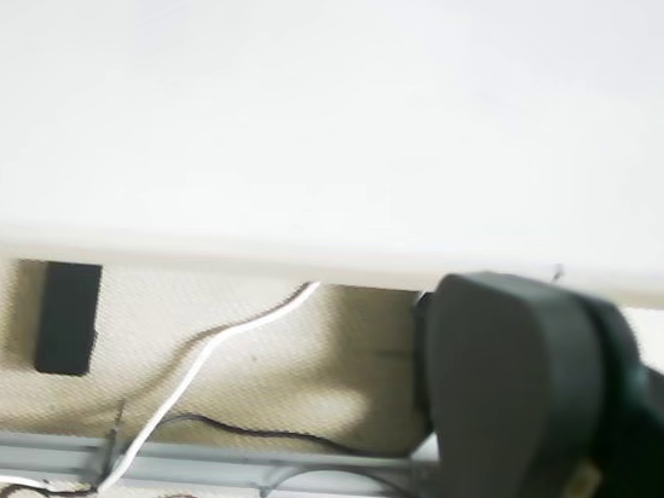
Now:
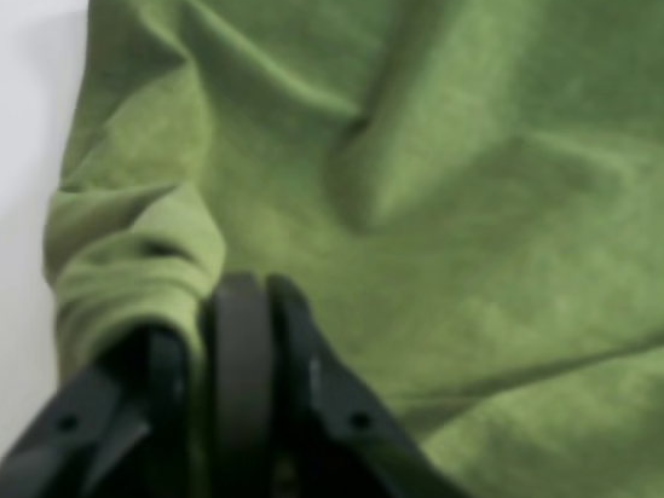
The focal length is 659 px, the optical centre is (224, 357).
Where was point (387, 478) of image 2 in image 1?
on the gripper
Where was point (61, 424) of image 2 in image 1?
on the gripper
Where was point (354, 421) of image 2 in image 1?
on the gripper
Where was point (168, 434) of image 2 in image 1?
on the gripper
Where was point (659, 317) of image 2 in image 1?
out of view
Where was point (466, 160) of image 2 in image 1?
out of view
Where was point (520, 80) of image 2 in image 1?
out of view
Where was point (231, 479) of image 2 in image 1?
moved
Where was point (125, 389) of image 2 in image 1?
on the gripper
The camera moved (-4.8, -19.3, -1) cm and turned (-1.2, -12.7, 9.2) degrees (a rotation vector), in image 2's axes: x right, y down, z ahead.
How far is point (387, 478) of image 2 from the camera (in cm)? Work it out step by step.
In image 1: it moves with the camera, so can't triangulate
Estimated depth ≈ 7.5 cm
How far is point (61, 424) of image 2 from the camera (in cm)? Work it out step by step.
In image 1: it moves with the camera, so can't triangulate
Estimated depth ≈ 8.7 cm
